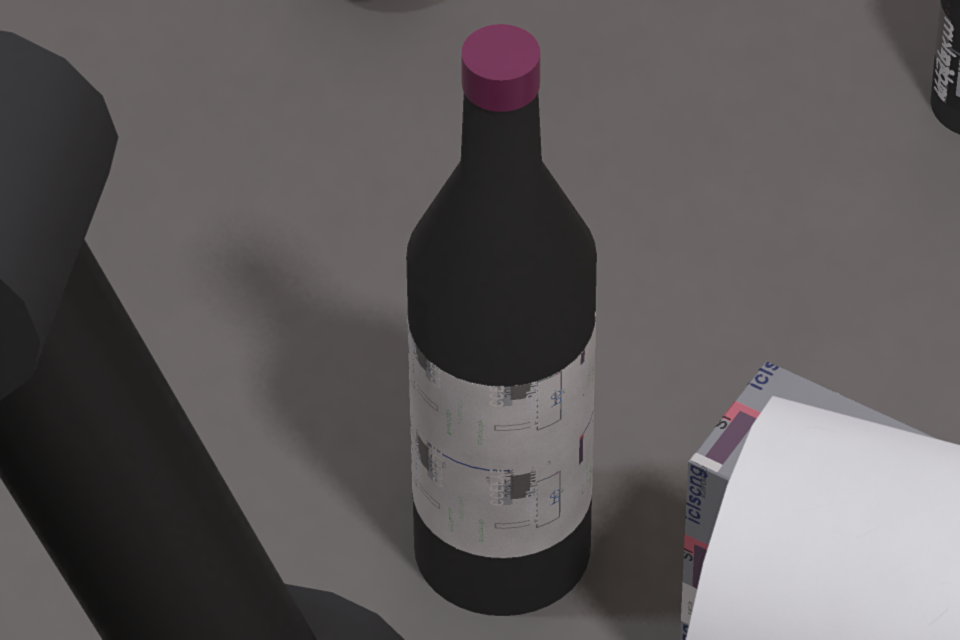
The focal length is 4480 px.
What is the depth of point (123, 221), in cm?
205.1
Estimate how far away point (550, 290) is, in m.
1.76
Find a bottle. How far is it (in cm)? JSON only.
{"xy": [501, 354], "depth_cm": 177.2}
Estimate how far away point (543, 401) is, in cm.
180.0
